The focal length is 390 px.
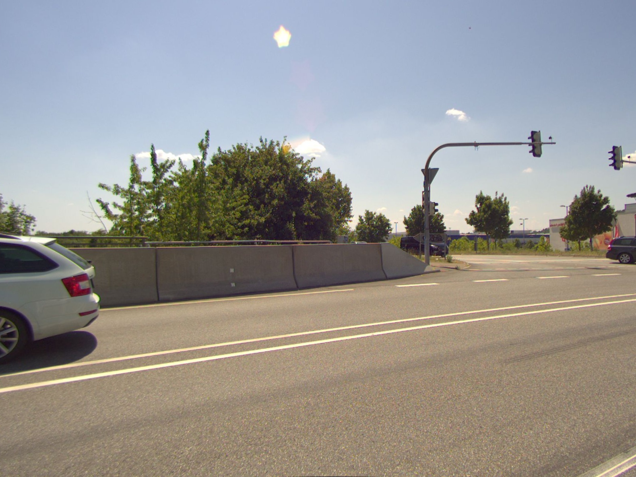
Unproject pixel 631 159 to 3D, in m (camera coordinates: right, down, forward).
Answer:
(18.98, -4.57, 22.91)

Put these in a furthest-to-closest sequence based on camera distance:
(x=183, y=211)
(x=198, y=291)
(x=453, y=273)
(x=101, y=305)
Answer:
(x=183, y=211) > (x=453, y=273) > (x=198, y=291) > (x=101, y=305)

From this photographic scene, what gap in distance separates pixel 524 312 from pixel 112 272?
6.70 meters

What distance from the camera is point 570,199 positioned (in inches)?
1923

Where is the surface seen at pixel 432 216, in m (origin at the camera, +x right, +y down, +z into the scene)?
(19.47, -3.58, 65.69)

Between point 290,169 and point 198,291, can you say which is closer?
point 198,291

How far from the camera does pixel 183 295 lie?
8898 mm

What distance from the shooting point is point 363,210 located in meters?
75.9

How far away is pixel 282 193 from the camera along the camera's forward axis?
18.9m

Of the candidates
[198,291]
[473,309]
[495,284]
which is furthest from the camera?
[495,284]

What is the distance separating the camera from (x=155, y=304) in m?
7.87

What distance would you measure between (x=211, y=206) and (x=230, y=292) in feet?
26.7

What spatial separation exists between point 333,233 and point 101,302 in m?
16.9

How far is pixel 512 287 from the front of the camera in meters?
10.2

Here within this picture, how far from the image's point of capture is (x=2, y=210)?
12050 mm

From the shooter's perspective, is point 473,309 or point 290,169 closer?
point 473,309

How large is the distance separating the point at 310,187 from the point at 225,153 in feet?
16.4

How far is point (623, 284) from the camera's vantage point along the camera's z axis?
10.7 m

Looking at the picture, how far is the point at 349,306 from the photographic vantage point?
7530mm

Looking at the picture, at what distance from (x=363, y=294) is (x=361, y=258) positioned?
3.66m

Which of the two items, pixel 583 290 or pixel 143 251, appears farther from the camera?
pixel 583 290

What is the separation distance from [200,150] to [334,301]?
8110 mm

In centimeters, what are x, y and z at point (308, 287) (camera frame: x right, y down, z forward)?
(-23, 120, 996)
